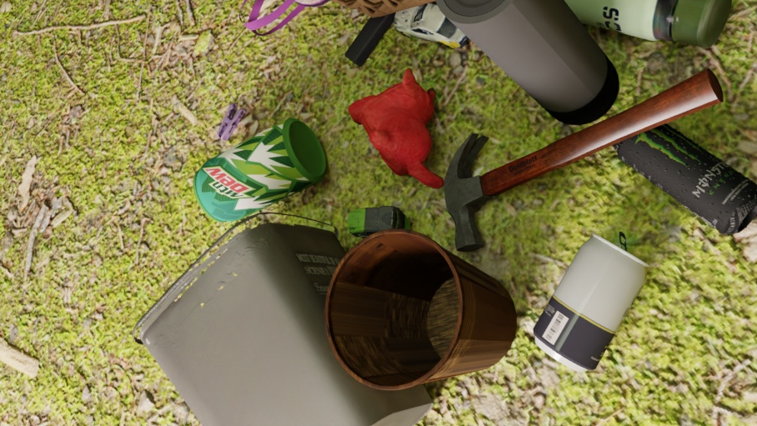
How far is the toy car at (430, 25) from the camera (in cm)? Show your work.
Opposite edges: (393, 19), (468, 39)
Actual size ≈ 8.9 cm
Size in the image = √((468 - 393)² + (39 - 19)²) = 78 px
Focal length ≈ 760 px
Depth = focal length × actual size / size in the image = 760 × 8.9 / 78 = 86.7 cm
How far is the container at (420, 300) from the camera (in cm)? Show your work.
Opposite edges: (325, 310), (515, 310)
Actual size ≈ 17.7 cm
Size in the image = 515 - 325 = 190 px
Depth = focal length × actual size / size in the image = 760 × 17.7 / 190 = 70.8 cm
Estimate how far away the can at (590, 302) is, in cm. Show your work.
Opposite edges: (622, 247), (556, 360)
Actual size ≈ 11.9 cm
Size in the image = √((622 - 556)² + (360 - 247)²) = 131 px
Depth = focal length × actual size / size in the image = 760 × 11.9 / 131 = 69.0 cm
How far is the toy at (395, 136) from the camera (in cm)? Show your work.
Opposite edges: (372, 95), (441, 187)
Actual size ≈ 12.5 cm
Size in the image = √((441 - 372)² + (187 - 95)²) = 115 px
Depth = focal length × actual size / size in the image = 760 × 12.5 / 115 = 82.6 cm
